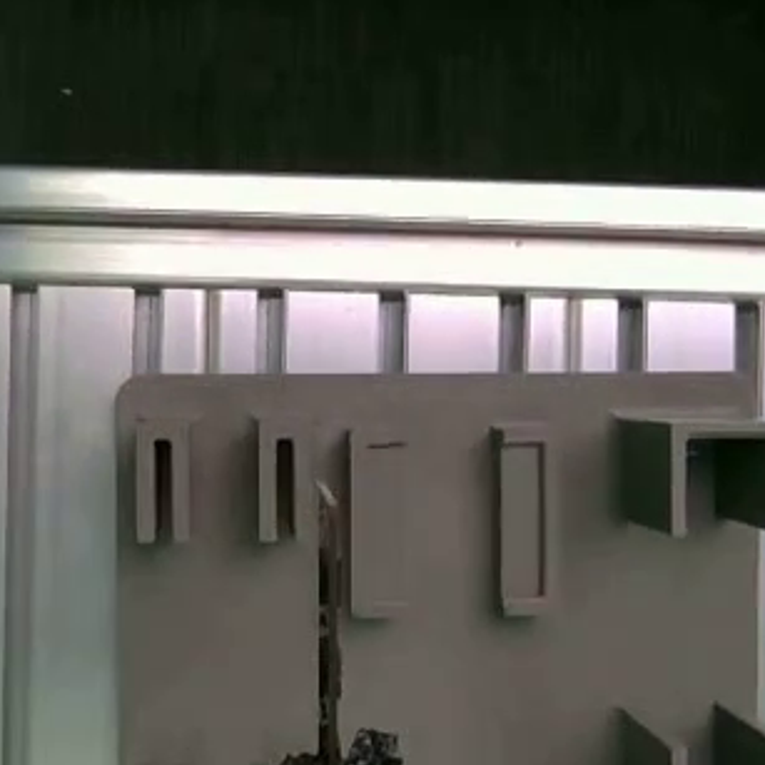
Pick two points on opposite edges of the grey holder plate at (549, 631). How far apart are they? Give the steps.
Real span ~ 20.6 cm
Opposite edges: (120, 645), (756, 645)
Apparent span = 756 - 120 = 636 px
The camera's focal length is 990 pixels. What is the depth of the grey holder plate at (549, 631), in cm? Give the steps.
Distance = focal length * real span / apparent span = 990 * 20.6 / 636 = 32.1 cm
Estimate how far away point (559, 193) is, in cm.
32.1
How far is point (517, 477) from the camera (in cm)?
30.7
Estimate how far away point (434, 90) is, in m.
1.128
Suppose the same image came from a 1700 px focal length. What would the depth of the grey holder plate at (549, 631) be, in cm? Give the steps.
Distance = focal length * real span / apparent span = 1700 * 20.6 / 636 = 55.1 cm
